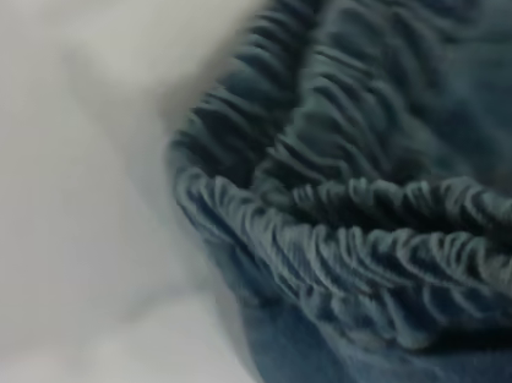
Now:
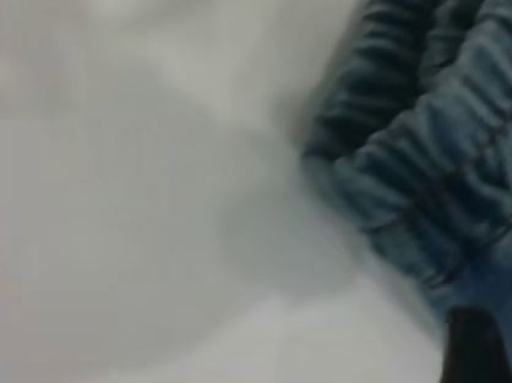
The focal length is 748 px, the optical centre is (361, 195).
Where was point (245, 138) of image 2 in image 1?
[126, 137]
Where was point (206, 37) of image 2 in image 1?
[109, 33]
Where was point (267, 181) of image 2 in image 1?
[140, 184]
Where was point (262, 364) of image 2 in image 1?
[94, 366]
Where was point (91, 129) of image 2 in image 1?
out of view
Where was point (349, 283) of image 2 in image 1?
[202, 304]
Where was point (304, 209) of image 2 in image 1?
[171, 220]
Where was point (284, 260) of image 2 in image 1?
[140, 265]
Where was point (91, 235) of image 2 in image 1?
out of view
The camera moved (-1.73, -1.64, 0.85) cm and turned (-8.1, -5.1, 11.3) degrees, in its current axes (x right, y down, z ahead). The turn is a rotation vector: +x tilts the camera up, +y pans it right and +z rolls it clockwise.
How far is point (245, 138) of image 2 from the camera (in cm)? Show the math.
In image 1: (126, 137)
Lens distortion: small
With the camera's turn undone = (126, 137) rotated by (8.1, 5.1, -11.3) degrees = (177, 73)
Parallax in x = 177 - 245 = -68 px
Pixels from centre = 177 - 361 = -184 px
Depth = (focal length × move right - pixels from centre × move ahead) / parallax = (748 × (-1.73) - (-184) × 0.85) / (-68) = (-1294.04 - (-156.4)) / (-68) = -1137.64 / (-68) = 16.7 cm
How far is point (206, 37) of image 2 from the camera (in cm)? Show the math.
In image 1: (109, 33)
Lens distortion: small
With the camera's turn undone = (109, 33) rotated by (8.1, 5.1, -11.3) degrees = (136, -28)
Parallax in x = 136 - 206 = -70 px
Pixels from centre = 136 - 361 = -225 px
Depth = (focal length × move right - pixels from centre × move ahead) / parallax = (748 × (-1.73) - (-225) × 0.85) / (-70) = (-1294.04 - (-191.25)) / (-70) = -1102.79 / (-70) = 15.8 cm
